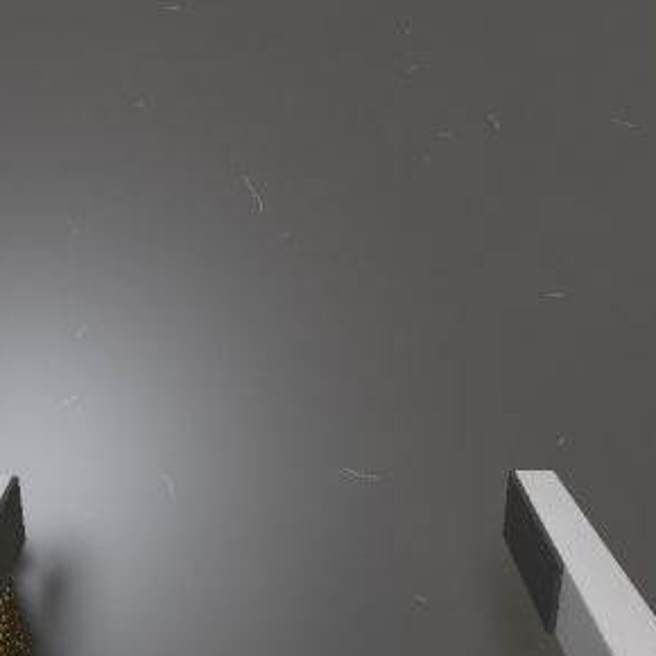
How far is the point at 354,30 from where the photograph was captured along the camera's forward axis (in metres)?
0.24

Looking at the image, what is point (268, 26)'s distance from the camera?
0.780 feet

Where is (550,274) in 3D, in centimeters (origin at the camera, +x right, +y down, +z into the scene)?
(6.5, -1.6, 22.3)

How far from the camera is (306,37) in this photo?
23.9 centimetres

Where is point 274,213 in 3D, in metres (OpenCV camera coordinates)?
(-0.015, -0.033, 0.212)

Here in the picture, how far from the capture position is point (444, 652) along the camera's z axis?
7.11 inches

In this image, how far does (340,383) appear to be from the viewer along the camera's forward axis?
19.8cm

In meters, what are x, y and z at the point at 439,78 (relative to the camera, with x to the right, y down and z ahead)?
(0.038, -0.084, 0.244)

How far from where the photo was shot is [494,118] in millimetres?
241

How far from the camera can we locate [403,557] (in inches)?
7.32

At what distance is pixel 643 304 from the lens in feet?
0.74

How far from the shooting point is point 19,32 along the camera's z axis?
8.55 inches
